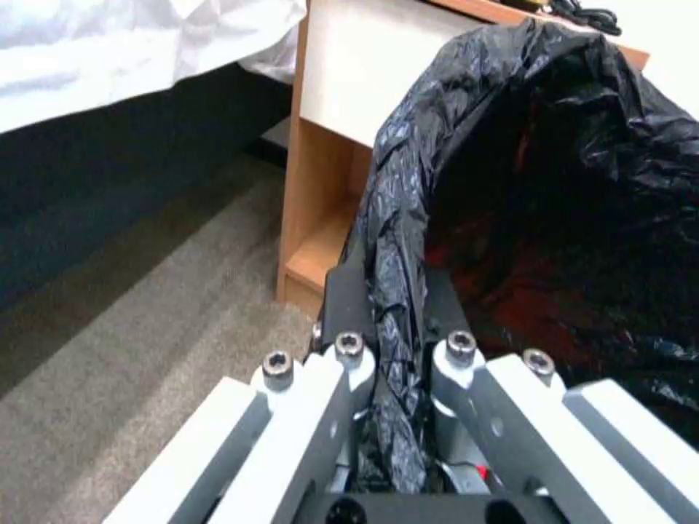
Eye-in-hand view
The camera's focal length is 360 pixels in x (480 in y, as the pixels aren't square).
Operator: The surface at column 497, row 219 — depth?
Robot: 191 millimeters
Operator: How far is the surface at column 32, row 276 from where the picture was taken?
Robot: 317 millimeters
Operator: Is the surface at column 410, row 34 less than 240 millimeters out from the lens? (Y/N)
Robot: N
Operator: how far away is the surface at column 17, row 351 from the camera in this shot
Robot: 490 millimeters
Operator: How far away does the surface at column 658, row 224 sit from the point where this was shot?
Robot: 167 millimeters
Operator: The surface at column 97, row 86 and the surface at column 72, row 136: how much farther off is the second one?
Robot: 46 millimeters
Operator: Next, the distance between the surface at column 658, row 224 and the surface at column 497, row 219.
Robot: 72 millimeters
